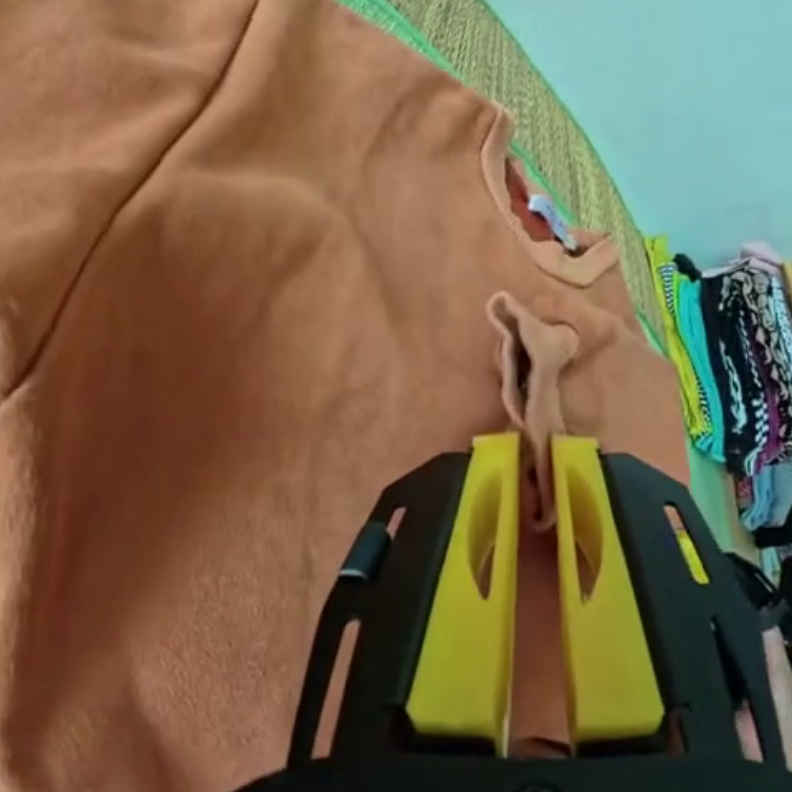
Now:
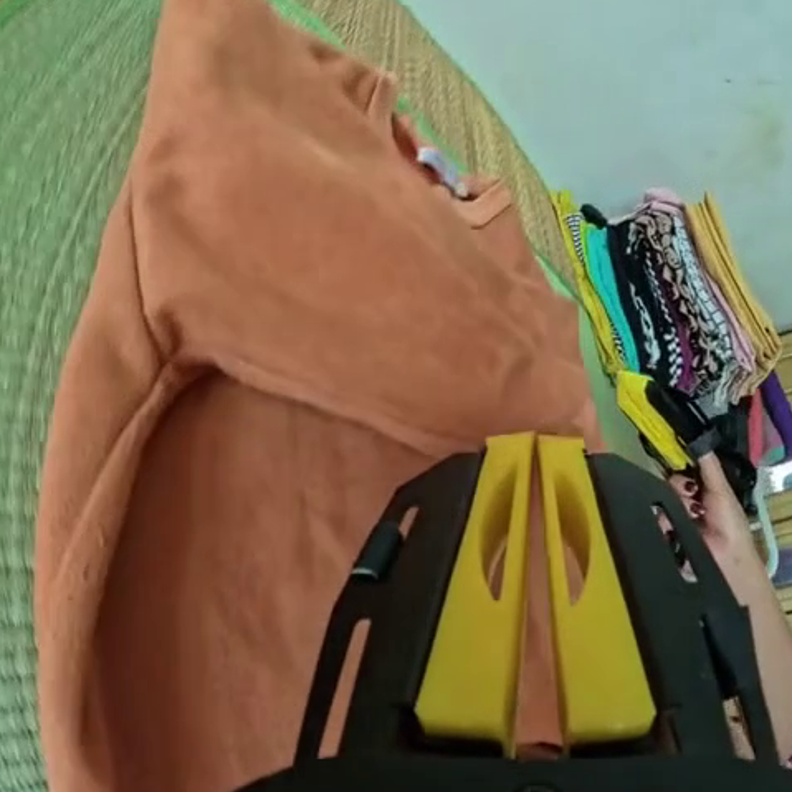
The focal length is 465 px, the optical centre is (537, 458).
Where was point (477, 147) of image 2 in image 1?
[580, 192]
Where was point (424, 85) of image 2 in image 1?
[531, 122]
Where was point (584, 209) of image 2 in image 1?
[678, 259]
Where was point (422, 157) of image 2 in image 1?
[533, 205]
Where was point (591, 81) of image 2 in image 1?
[696, 128]
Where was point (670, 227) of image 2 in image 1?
[767, 286]
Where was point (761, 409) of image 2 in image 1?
out of view
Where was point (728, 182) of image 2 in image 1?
out of view
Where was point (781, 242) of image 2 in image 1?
out of view
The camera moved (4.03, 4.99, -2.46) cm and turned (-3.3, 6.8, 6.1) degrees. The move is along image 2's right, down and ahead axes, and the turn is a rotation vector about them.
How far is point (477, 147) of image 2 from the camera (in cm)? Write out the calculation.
In image 1: (580, 192)
Lens distortion: too large to triangulate
Depth by eye ≈ 60.5 cm
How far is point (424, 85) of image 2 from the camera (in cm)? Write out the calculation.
In image 1: (531, 122)
Lens distortion: too large to triangulate
Depth by eye ≈ 48.3 cm
